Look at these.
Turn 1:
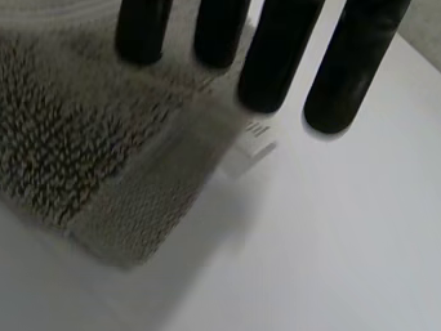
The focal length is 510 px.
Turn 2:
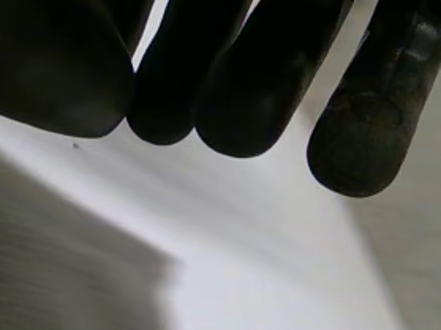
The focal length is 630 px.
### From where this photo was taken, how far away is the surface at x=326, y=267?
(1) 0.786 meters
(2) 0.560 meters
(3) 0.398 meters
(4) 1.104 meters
2

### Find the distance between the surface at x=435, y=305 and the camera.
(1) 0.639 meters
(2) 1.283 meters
1

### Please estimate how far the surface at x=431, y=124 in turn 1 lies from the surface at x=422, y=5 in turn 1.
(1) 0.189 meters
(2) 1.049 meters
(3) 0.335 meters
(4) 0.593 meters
1

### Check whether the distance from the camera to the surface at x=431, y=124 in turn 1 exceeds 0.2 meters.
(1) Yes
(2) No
1

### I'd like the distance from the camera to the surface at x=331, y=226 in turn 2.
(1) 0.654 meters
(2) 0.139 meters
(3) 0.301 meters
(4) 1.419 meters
1

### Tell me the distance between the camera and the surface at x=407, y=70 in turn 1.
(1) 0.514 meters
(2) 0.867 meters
1

